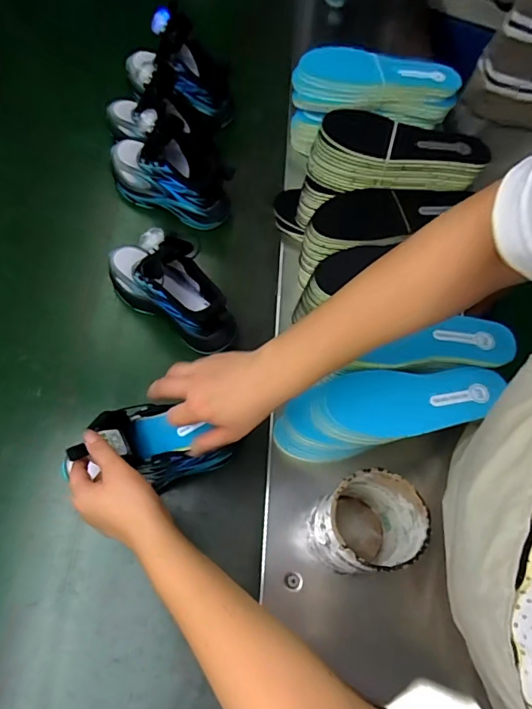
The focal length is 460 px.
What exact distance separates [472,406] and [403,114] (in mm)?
421

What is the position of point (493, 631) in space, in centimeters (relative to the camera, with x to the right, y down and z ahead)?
(10.5, 13.1, 21.3)

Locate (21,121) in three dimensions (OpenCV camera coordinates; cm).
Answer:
(-38.3, -35.6, 71.2)

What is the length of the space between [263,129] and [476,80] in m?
0.425

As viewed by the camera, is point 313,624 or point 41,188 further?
point 41,188

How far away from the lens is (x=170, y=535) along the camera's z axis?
1.064ft

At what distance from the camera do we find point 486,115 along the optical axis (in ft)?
2.936

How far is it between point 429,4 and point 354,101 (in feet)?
2.513

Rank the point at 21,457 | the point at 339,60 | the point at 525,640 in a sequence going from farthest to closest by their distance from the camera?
the point at 339,60, the point at 21,457, the point at 525,640

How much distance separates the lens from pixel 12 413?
0.521 metres

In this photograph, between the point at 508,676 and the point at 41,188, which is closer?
the point at 508,676

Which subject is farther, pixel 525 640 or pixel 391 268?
pixel 391 268

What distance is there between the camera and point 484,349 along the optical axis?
1.584 feet

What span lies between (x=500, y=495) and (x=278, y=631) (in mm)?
160

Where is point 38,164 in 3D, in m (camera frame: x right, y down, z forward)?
(-0.340, -0.276, 0.674)

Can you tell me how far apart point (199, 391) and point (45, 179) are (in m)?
0.484

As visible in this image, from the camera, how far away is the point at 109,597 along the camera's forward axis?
1.444ft

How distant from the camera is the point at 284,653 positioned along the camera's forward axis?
26.6 cm

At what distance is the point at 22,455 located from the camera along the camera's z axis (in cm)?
50.1

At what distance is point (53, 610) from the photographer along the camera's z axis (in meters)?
0.427

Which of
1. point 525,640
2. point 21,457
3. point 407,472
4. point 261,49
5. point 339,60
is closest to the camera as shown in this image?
point 525,640

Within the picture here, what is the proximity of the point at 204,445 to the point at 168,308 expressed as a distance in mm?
203

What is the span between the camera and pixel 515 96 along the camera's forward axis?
2.748 ft
